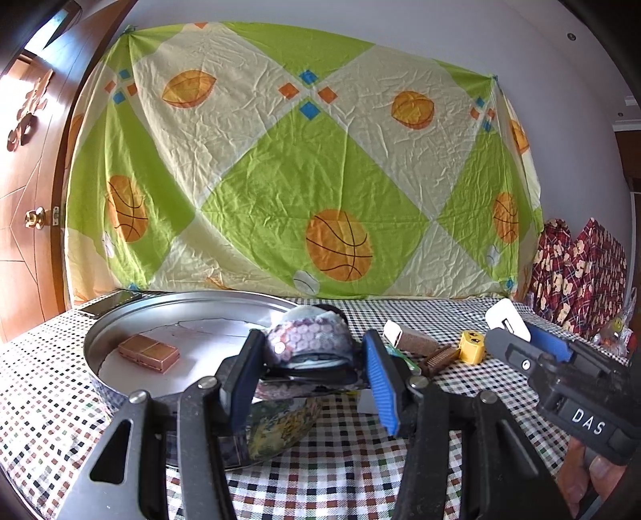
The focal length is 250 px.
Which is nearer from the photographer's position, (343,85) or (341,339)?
(341,339)

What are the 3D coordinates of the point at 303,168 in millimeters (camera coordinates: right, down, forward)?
(-21, -221, 481)

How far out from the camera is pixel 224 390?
0.236 feet

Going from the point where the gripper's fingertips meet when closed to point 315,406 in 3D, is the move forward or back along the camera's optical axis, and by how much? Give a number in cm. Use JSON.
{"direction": "forward", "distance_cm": 5.3}

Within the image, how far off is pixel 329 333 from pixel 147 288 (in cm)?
54.6

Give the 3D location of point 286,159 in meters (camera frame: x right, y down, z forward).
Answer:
(-0.056, -0.239, 0.473)

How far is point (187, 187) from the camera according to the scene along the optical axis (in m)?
0.463

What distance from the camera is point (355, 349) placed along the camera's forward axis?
0.357 feet

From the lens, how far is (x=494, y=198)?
0.557m

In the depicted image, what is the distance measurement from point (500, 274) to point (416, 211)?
0.368 m

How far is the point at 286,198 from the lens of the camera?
49.0 cm

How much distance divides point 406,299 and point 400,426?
56.7 centimetres

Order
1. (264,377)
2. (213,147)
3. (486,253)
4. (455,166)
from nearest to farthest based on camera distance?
(264,377) < (213,147) < (455,166) < (486,253)

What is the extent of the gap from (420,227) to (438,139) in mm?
252

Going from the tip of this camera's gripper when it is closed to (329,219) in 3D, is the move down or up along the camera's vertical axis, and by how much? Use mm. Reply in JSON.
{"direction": "up", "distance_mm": 149}

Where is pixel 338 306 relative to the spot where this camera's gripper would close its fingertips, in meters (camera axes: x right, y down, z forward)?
(0.054, 0.037, 0.400)

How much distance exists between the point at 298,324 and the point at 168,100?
618 mm

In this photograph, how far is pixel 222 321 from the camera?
1.168 feet

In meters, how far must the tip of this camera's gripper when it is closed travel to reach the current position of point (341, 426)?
0.119

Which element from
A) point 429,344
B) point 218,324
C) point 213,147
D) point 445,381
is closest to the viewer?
point 445,381

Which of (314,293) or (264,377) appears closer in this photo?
(264,377)

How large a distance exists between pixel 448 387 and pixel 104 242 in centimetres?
74.9

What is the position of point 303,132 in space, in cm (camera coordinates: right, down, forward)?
(-2.2, -30.4, 46.6)

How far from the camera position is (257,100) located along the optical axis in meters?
0.435

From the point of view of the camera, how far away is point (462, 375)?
25.9 centimetres

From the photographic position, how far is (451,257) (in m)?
0.571

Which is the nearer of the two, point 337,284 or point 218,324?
point 218,324
